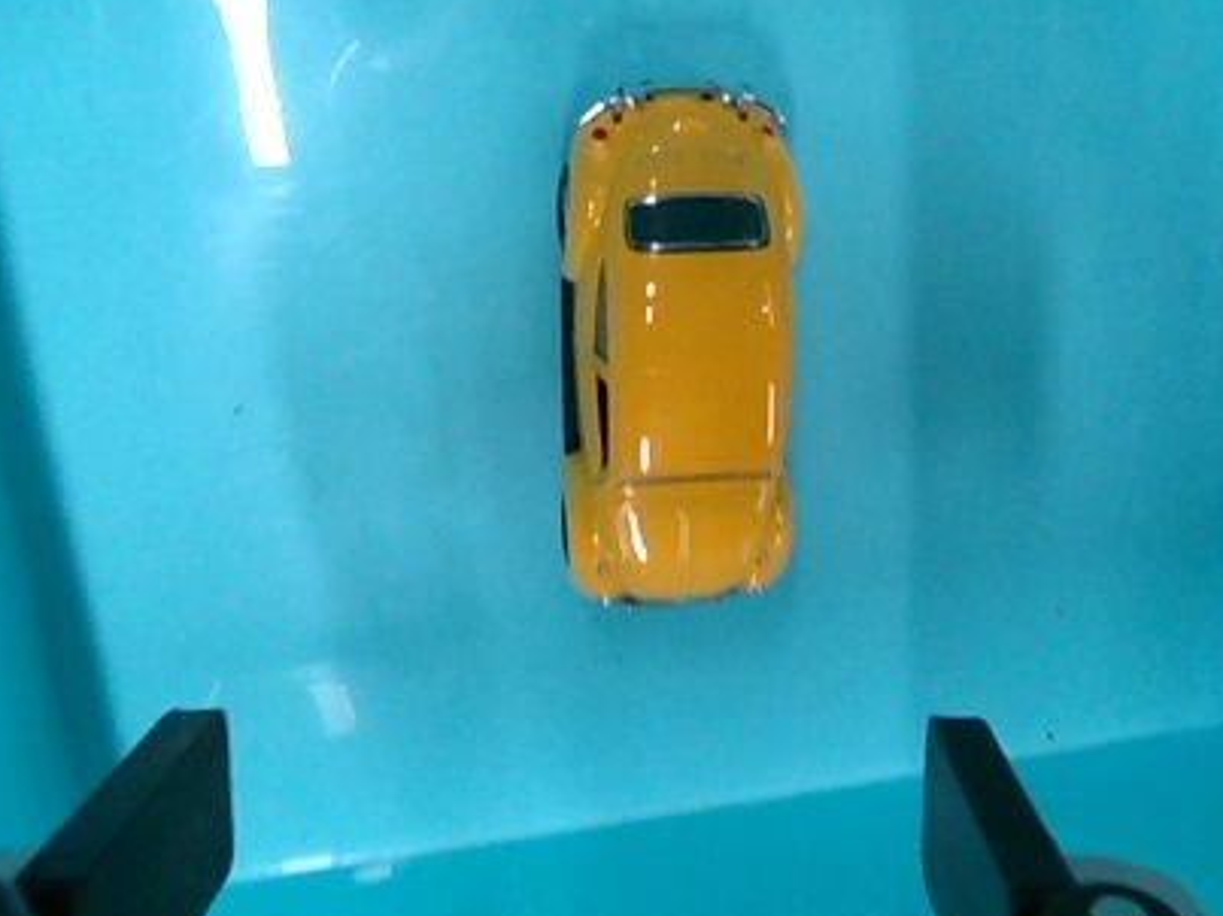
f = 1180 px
The breadth of the yellow beetle car at (x=678, y=183) is about 1.6 inches.
The object referred to as the yellow beetle car at (x=678, y=183) is roughly 3.6 inches long.
The yellow beetle car at (x=678, y=183) sits 7.9 inches from the camera.
The distance from the camera to the teal bin at (x=150, y=31) is 8.5 inches.
distance from the teal bin at (x=150, y=31) to the yellow beetle car at (x=678, y=183) is roughly 4.0 inches
